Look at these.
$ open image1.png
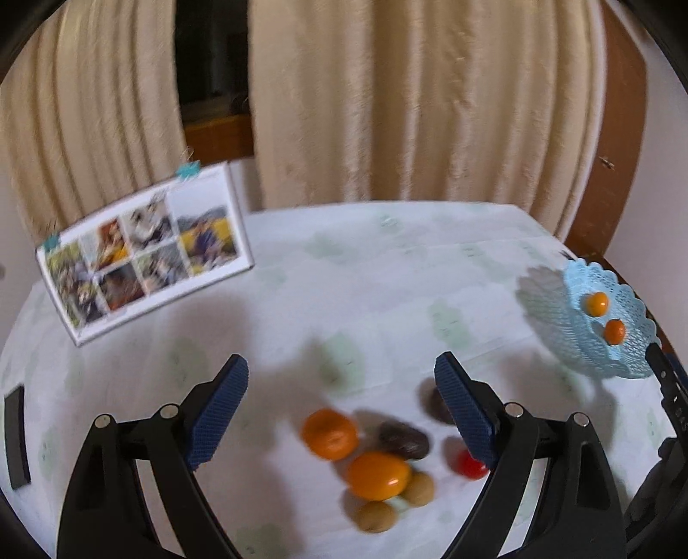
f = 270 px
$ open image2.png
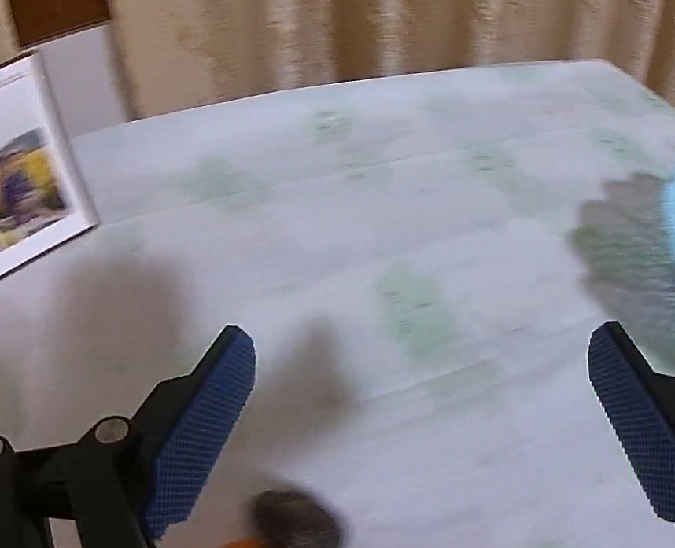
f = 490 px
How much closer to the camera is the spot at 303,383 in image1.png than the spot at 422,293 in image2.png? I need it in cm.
7.1 cm
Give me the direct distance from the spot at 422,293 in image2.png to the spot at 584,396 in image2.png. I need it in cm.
11.3 cm
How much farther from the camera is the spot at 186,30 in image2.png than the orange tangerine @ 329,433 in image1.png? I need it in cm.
41.7 cm
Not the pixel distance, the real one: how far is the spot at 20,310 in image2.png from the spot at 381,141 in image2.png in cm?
32.1 cm
